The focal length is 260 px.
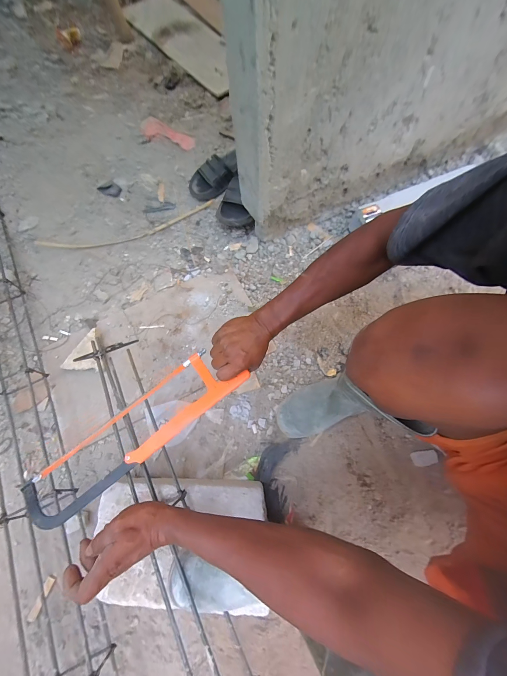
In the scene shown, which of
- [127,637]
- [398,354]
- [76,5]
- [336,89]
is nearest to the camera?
[398,354]

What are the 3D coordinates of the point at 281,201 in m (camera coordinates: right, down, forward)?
(0.069, -0.334, 0.634)

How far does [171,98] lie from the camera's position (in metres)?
1.037

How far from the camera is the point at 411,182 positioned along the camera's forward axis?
81.3 cm

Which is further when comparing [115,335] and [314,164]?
[115,335]

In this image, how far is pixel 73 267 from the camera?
0.811 m

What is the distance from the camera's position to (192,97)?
3.391 ft

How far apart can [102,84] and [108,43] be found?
260mm

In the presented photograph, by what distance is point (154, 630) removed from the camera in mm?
507

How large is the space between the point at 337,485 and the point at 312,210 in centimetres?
71.1

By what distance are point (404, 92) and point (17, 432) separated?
1156 mm

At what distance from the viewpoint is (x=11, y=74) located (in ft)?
3.567

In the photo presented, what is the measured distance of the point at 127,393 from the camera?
671mm

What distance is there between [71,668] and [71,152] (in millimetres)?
1400

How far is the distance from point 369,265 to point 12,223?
1.075 metres

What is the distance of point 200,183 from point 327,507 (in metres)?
0.982

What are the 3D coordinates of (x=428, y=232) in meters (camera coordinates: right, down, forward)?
(0.185, -0.111, 0.275)

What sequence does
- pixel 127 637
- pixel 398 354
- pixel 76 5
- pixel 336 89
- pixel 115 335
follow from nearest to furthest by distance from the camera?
1. pixel 398 354
2. pixel 336 89
3. pixel 127 637
4. pixel 115 335
5. pixel 76 5

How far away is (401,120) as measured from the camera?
0.574 meters

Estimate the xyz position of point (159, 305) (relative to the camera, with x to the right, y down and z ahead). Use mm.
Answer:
(-273, -94, 757)

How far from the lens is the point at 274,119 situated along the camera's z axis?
1.493 feet

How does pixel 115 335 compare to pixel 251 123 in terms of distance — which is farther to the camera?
pixel 115 335

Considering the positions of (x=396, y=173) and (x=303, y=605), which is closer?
(x=303, y=605)
